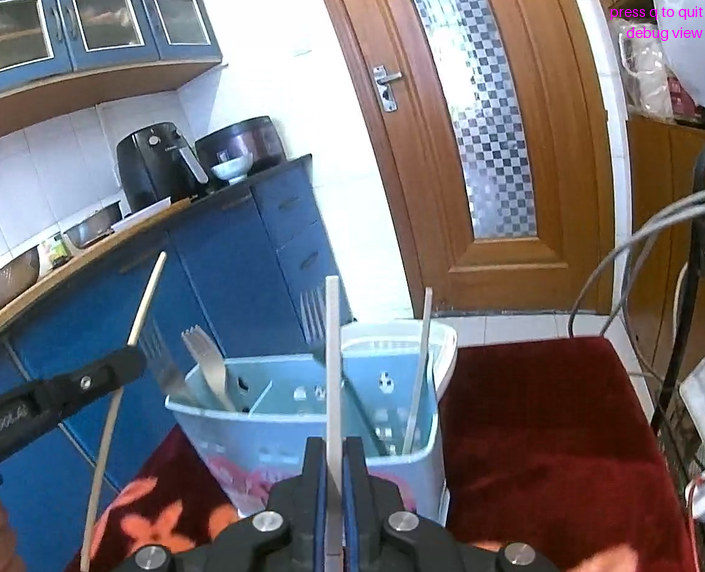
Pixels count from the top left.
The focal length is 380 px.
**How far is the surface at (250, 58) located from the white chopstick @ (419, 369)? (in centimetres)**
157 centimetres.

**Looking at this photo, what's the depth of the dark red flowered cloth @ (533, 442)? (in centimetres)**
30 centimetres.

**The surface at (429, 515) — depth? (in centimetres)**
22 centimetres.

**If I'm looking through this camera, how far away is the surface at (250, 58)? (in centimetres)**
134 centimetres.

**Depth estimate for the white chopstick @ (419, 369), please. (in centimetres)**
23 centimetres.

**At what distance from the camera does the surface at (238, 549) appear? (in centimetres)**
6 centimetres.

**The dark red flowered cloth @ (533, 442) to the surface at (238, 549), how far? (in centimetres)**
32 centimetres.

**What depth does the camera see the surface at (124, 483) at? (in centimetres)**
63 centimetres.

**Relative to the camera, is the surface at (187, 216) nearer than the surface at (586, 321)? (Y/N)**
Y.

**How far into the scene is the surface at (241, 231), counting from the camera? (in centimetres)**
110 centimetres.

